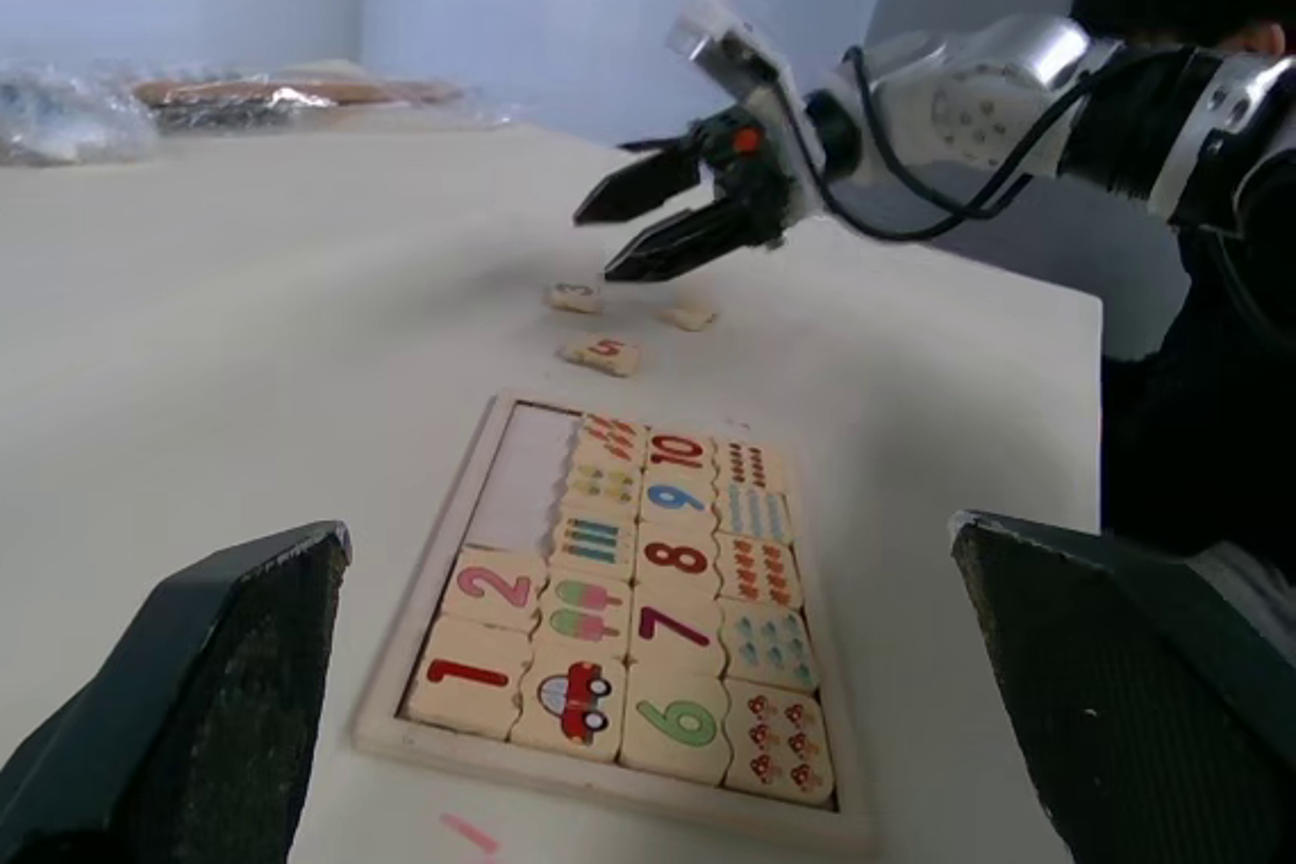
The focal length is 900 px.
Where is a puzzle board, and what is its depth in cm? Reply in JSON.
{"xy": [610, 635], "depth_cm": 26.1}
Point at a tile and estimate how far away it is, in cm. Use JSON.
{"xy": [469, 671], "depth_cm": 23.8}
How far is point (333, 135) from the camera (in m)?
0.707
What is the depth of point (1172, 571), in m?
0.075
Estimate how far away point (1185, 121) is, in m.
0.355
